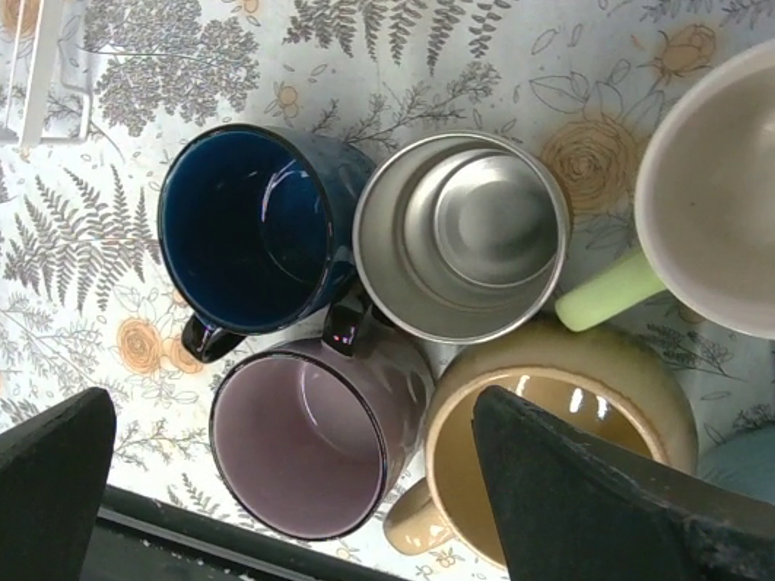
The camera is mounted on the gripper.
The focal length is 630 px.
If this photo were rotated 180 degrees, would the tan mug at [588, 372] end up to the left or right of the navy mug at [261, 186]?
left

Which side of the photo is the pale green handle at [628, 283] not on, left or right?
left

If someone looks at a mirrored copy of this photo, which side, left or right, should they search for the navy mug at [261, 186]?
right

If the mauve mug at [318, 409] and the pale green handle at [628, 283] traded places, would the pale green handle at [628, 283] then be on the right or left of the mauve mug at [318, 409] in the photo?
left

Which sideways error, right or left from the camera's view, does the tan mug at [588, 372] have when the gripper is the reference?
right

